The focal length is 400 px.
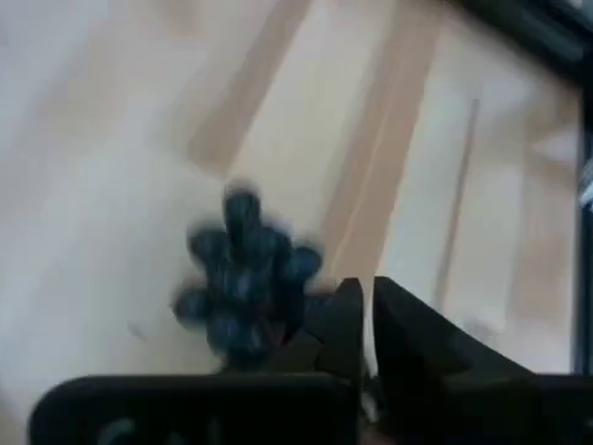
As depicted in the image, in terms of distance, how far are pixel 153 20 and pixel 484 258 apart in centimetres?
22.0

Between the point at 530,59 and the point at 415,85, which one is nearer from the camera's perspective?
the point at 415,85

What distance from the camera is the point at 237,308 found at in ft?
0.484

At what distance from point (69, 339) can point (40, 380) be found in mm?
16

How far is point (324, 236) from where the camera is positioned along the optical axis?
198 millimetres

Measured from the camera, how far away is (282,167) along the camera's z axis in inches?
7.98

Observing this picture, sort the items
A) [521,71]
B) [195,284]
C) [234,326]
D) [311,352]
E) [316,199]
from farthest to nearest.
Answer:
1. [521,71]
2. [316,199]
3. [195,284]
4. [234,326]
5. [311,352]

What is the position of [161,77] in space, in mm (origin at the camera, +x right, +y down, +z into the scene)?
(-64, -70, 198)

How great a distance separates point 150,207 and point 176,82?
66 millimetres

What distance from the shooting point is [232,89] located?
20.8 cm

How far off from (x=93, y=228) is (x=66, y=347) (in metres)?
0.047

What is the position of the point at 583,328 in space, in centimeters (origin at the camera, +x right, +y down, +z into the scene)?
(17.9, 6.6, 23.3)

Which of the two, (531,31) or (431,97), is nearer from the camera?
(431,97)

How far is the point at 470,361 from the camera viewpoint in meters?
0.059

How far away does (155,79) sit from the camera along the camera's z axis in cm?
19.6

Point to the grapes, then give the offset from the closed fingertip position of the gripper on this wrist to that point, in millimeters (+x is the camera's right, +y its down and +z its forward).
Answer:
[239, 278], offset (-39, 0, 39)

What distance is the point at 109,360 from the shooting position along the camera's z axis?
0.155 m

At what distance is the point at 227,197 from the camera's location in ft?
0.560
